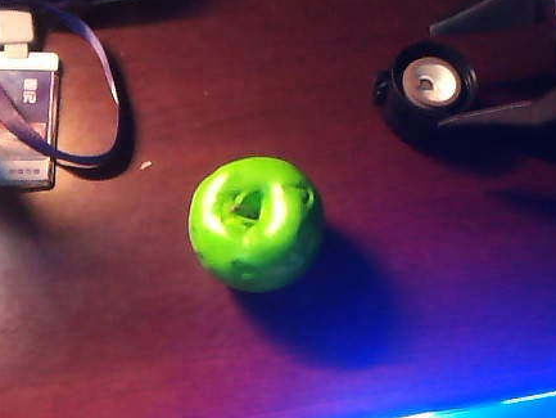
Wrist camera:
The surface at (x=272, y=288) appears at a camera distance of 0.346 m.
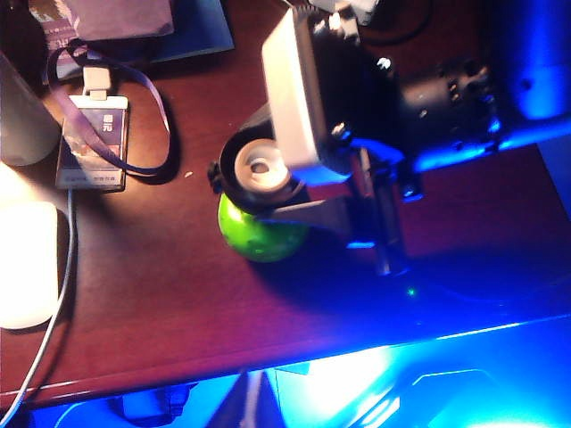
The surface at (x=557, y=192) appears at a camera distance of 0.431 m.
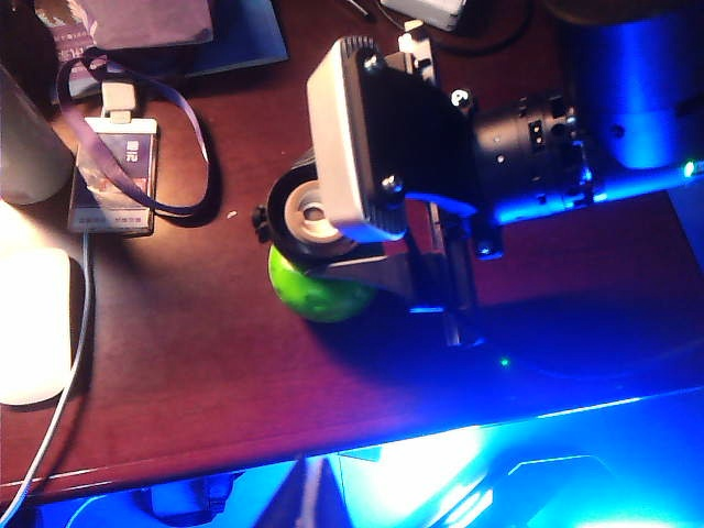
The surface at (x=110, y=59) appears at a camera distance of 0.430 m.
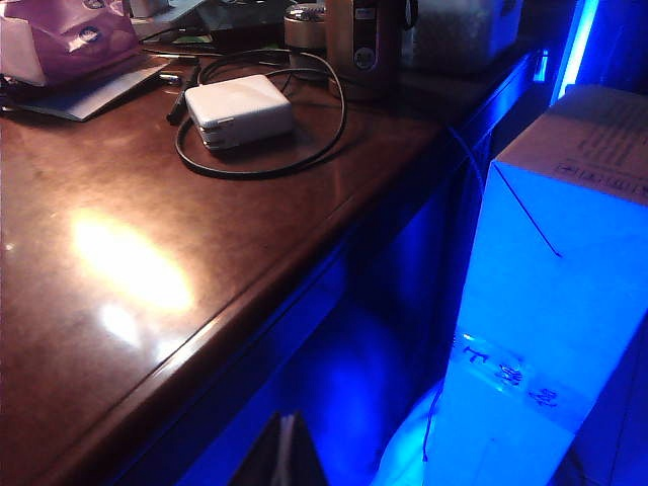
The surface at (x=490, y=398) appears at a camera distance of 0.418 m.
